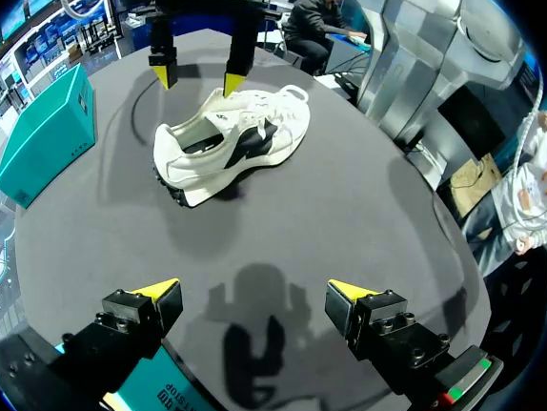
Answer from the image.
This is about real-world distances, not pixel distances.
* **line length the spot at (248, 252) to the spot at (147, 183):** 20.8 centimeters.
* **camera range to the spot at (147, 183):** 29.4 centimeters.
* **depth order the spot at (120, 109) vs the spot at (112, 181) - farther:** The spot at (120, 109).
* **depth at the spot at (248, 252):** 27.2 centimeters.
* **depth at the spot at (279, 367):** 20.5 centimeters.
